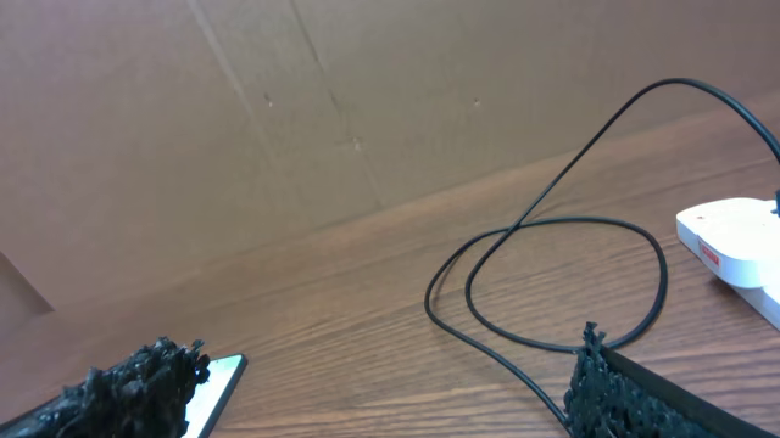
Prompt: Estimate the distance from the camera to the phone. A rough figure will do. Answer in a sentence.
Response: The range from the camera to the phone is 39 cm.

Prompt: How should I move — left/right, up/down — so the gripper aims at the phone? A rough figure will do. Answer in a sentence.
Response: To face the phone head-on, the hand should translate 18 cm to the left and 26 cm down.

